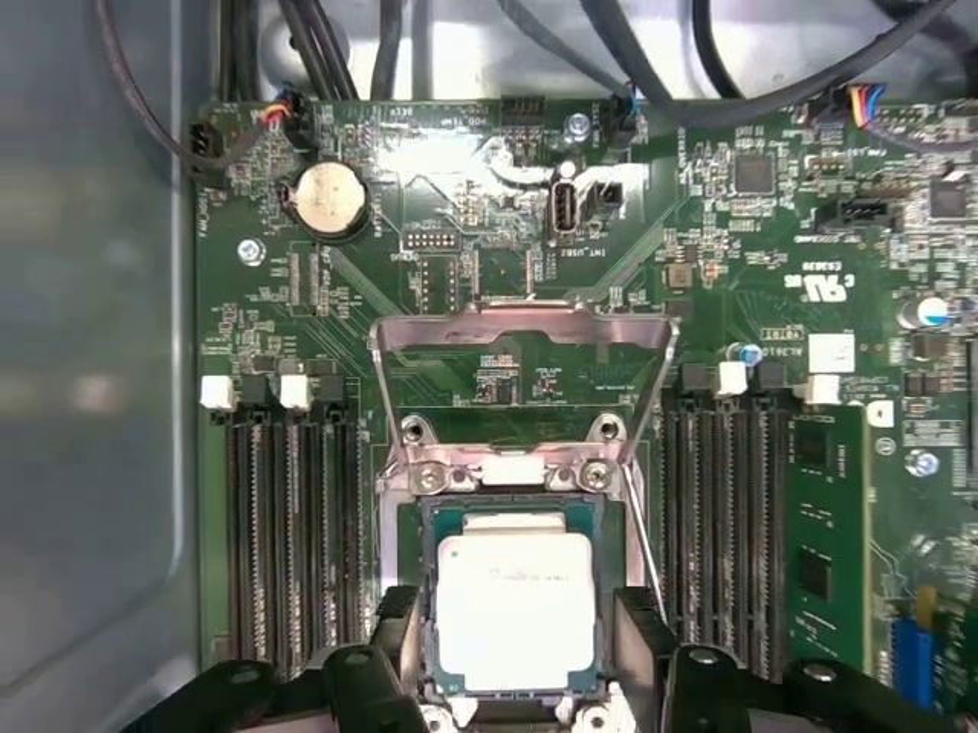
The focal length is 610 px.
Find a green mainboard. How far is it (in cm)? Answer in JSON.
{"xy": [711, 243], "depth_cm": 17.6}
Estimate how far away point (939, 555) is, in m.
0.176
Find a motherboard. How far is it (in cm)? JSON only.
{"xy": [731, 313], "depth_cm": 17.6}
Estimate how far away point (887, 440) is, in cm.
17.6
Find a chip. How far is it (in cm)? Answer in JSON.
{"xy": [752, 167], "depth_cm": 17.6}
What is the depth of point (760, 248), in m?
0.176
